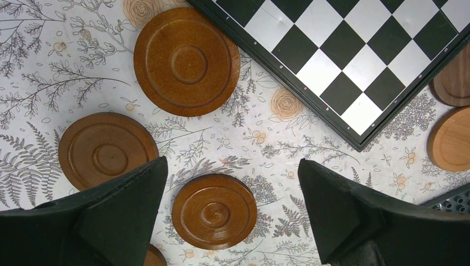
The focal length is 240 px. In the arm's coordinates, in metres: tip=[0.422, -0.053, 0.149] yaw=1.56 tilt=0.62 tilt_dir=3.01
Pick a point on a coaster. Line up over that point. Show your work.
Coaster: pixel (187, 56)
Spot straight below the gripper: (224, 121)
Gap right in the image ≈ -0.040 m
Gap up in the image ≈ 0.072 m
Image right, in the arm's axes = (cos(yaw), sin(yaw)) = (cos(1.56), sin(1.56)) = (0.011, 1.000)
Image up, in the arm's axes = (-sin(yaw), cos(yaw)) = (-1.000, 0.011)
Move = gap right × image right + gap up × image up = -0.040 × (0.011, 1.000) + 0.072 × (-1.000, 0.011) = (-0.072, -0.039) m
Target = tip + move = (0.422, -0.053) + (-0.072, -0.039) = (0.350, -0.092) m
Distance to move = √((-0.072)² + (-0.039)²) = 0.082 m
Lined up before moving (within 0.02 m)? 0.082 ≥ 0.02, so no
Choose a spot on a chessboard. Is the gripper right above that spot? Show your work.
Chessboard: pixel (354, 52)
Spot straight below the gripper: (224, 121)
Gap right in the image ≈ 0.135 m
Gap up in the image ≈ 0.076 m
Image right, in the arm's axes = (cos(yaw), sin(yaw)) = (cos(1.56), sin(1.56)) = (0.011, 1.000)
Image up, in the arm's axes = (-sin(yaw), cos(yaw)) = (-1.000, 0.011)
Move = gap right × image right + gap up × image up = 0.135 × (0.011, 1.000) + 0.076 × (-1.000, 0.011) = (-0.075, 0.136) m
Target = tip + move = (0.422, -0.053) + (-0.075, 0.136) = (0.347, 0.083) m
Distance to move = √((-0.075)² + 0.136²) = 0.155 m
Lined up (within 0.02 m)? 0.155 ≥ 0.02, so no
